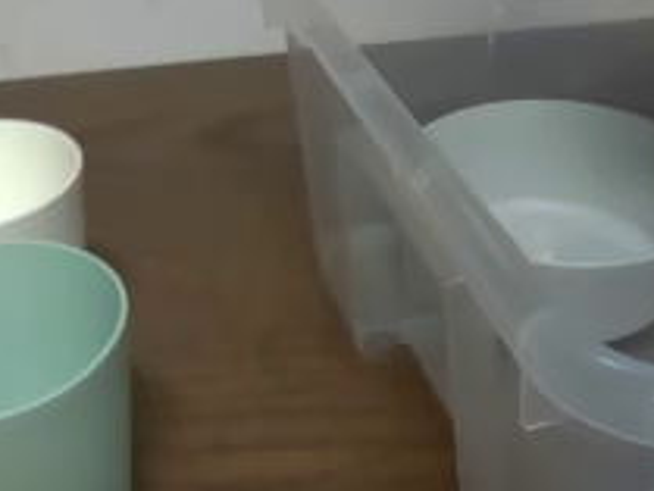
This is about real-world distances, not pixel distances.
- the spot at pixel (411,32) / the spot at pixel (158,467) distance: 0.188 m
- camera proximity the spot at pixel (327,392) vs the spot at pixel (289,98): the spot at pixel (327,392)
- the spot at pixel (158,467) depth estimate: 0.340 m
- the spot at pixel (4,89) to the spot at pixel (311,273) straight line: 0.266 m
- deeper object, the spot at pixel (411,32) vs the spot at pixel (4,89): the spot at pixel (4,89)
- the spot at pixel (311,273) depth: 0.430 m
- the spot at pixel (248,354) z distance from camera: 0.386 m
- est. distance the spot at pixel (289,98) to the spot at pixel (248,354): 0.223 m
